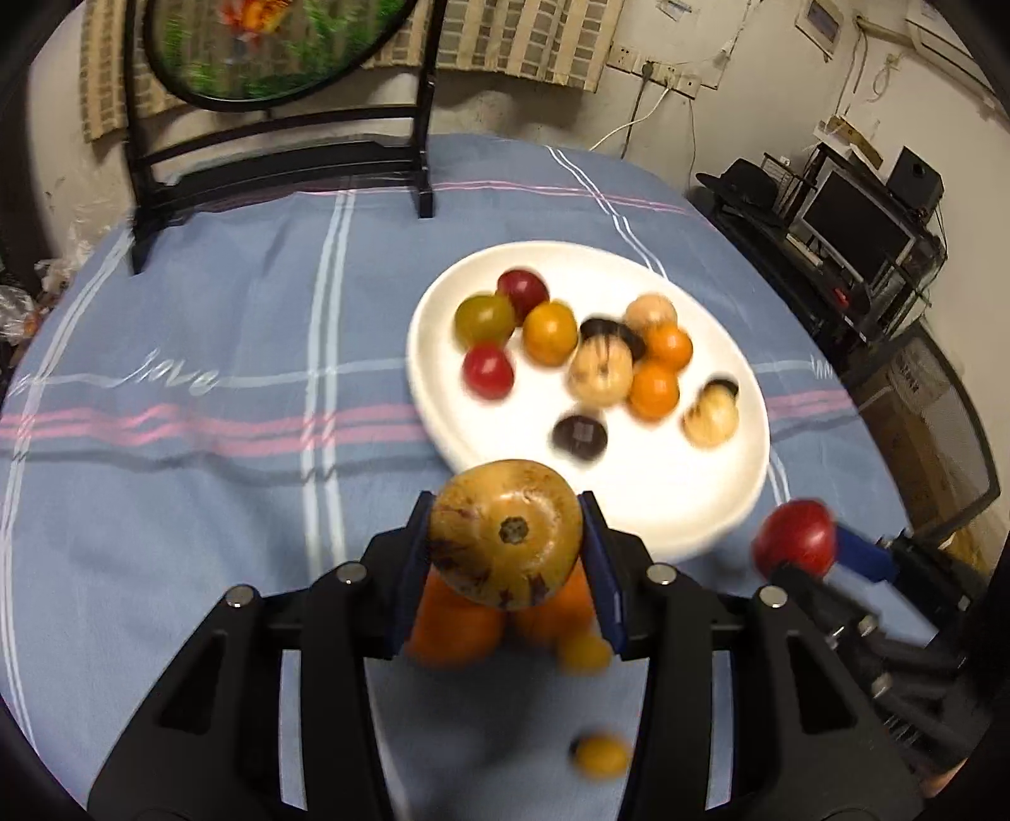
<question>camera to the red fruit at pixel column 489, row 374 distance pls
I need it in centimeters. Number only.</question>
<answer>21.8</answer>
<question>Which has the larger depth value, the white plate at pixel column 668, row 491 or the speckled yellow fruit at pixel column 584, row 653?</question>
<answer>white plate</answer>
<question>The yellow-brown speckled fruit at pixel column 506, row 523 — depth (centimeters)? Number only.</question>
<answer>9.9</answer>
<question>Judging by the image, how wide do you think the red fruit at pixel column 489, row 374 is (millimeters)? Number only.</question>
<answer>29</answer>
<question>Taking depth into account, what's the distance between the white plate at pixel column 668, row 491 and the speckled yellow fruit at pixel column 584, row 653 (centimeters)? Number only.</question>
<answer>11.6</answer>
